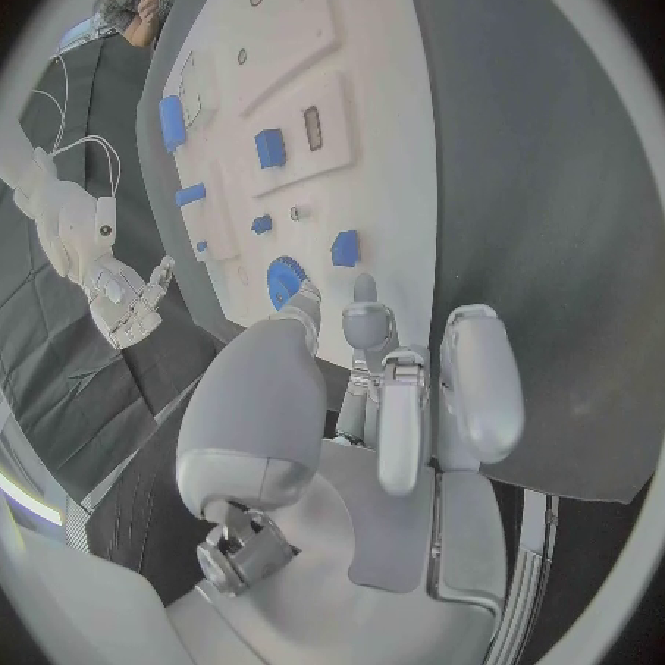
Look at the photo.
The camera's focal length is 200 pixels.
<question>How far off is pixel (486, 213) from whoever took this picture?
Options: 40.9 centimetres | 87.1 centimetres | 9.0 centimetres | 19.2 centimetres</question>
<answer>9.0 centimetres</answer>
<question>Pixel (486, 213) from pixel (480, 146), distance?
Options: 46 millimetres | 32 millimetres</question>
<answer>32 millimetres</answer>
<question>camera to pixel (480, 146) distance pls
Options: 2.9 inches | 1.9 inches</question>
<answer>2.9 inches</answer>
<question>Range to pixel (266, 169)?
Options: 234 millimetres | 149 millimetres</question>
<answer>149 millimetres</answer>
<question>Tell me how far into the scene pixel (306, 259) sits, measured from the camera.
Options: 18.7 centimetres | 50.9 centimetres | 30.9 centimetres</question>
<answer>18.7 centimetres</answer>
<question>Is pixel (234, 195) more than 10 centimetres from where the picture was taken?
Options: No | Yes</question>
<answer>Yes</answer>
